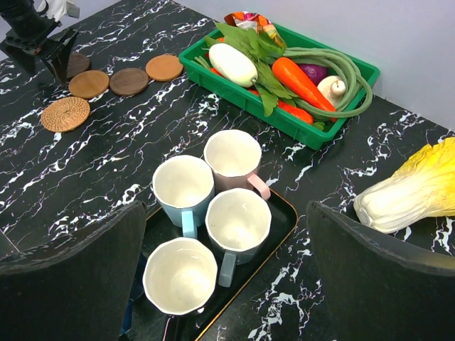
(1) To get to the pink cup at pixel x=232, y=154, must the dark wood coaster at pixel x=129, y=82 move right or left in the picture?
Solution: right
(2) In the image, is the black tray at pixel x=147, y=327 down or up with respect to the dark wood coaster at pixel x=129, y=82?
Solution: down
(3) Against the woven coaster at pixel x=70, y=111, is the light blue cup at pixel x=182, y=181 down or up in the picture?
Solution: down
(4) What horizontal direction, left or right, takes the pink cup at pixel x=232, y=154 to the yellow cabbage in this picture?
Solution: right
(5) If the robot picked up the yellow cabbage, would it need to carry it left or right to reach the black tray at pixel x=147, y=327?
Solution: left
(6) What vertical direction in the picture is the pink cup at pixel x=232, y=154 from the black tray at pixel x=147, y=327, up or down?
Solution: up
